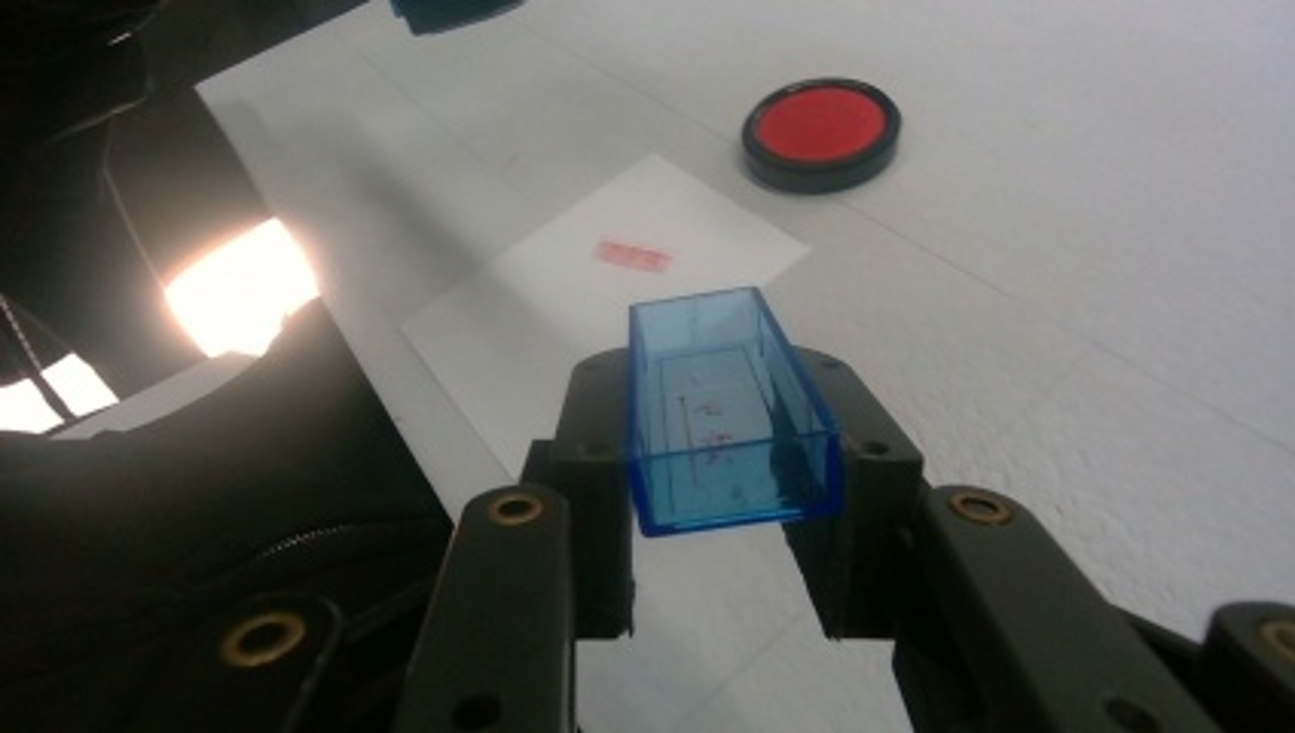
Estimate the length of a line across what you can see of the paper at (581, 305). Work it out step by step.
Real span ≈ 14.3 cm
Endpoints: (457, 401), (721, 198)
Apparent span = √((721 − 457)² + (401 − 198)²) = 333 px
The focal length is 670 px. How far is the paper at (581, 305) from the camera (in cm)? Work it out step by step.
Depth = focal length × real span ÷ apparent span = 670 × 14.3 ÷ 333 = 28.8 cm
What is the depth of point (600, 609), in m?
0.078
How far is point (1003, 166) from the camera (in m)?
0.273
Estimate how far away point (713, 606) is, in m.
0.193
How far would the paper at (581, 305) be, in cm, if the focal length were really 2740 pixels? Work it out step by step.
Depth = focal length × real span ÷ apparent span = 2740 × 14.3 ÷ 333 = 117.7 cm
